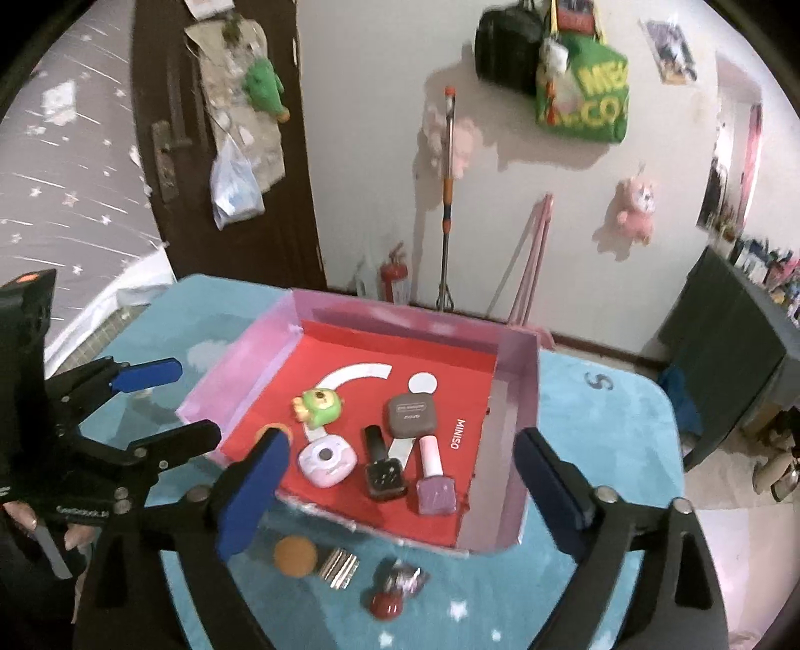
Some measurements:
What would the coordinates of the orange disc be in the camera's reference frame (x right, y down, z forward), in meters?
Answer: -0.086, 0.171, 0.199
